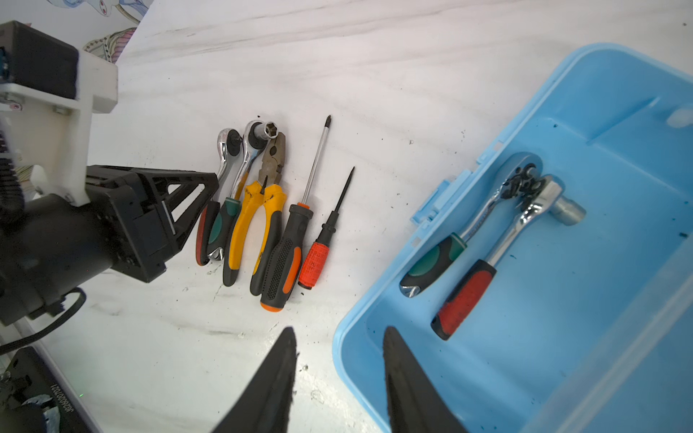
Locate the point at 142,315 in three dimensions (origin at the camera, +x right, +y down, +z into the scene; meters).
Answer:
(-0.231, 0.123, 0.287)

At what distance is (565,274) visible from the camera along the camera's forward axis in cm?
19.2

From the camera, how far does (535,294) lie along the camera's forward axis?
7.66 inches

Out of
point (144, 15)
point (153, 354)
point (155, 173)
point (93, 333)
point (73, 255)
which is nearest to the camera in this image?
point (73, 255)

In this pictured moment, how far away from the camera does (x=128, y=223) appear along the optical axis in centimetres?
15.3

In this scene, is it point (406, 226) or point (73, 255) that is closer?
point (73, 255)

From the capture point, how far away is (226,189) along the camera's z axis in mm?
294

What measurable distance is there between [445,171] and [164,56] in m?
0.436

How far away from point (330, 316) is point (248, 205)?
136 millimetres

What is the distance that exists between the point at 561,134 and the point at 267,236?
283 millimetres

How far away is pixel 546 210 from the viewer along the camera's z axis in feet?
0.615

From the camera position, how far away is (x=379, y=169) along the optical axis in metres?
0.251

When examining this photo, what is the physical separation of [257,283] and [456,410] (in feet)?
0.647

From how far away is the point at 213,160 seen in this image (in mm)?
308

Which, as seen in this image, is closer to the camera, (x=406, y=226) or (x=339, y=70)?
(x=406, y=226)

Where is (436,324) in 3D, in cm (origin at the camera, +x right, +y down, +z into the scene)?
(8.0, 9.0, 19.4)

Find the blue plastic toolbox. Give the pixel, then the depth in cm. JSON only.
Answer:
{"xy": [600, 300], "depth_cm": 18.4}

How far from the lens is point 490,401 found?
0.618ft
